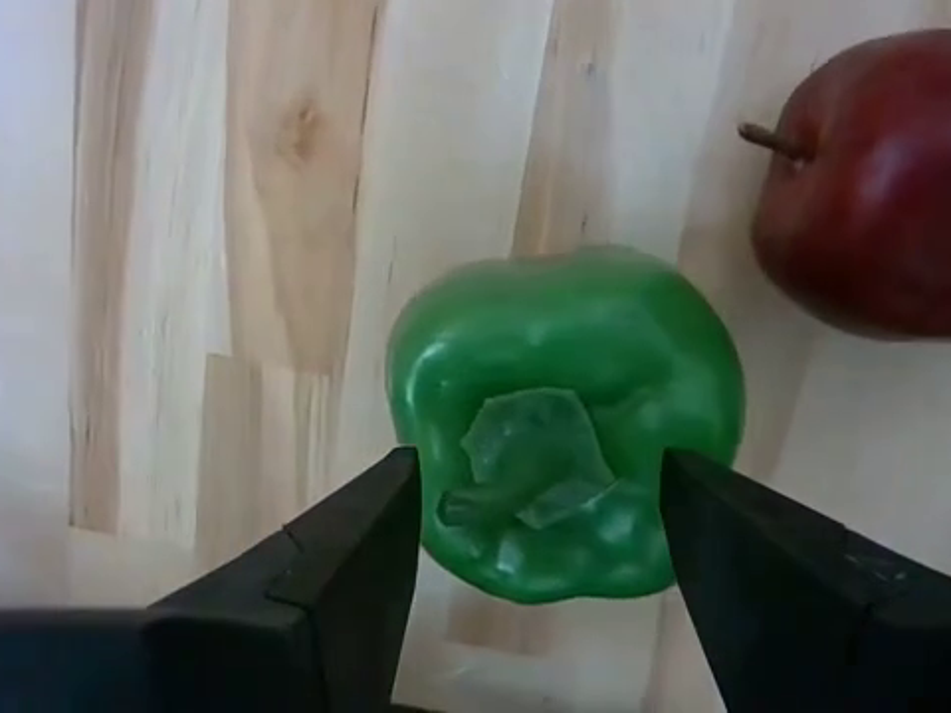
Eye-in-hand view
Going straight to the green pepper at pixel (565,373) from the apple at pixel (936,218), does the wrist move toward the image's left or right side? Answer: left
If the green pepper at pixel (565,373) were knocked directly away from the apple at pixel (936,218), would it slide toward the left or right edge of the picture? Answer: left
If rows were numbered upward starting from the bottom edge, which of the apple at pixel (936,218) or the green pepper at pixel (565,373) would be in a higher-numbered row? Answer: the apple
